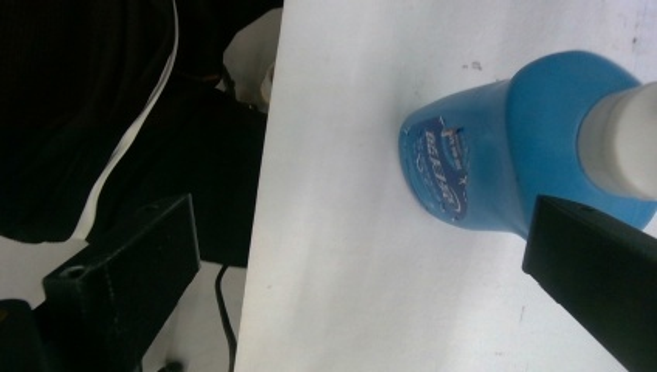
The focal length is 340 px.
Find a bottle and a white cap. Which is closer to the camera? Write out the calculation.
Bottle: at (549, 132), depth ≈ 11.3 cm
White cap: at (617, 146), depth ≈ 9.2 cm
Depths: 9.2 < 11.3
Closer: white cap
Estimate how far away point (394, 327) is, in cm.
28.2
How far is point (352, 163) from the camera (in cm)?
27.4
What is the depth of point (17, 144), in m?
0.248
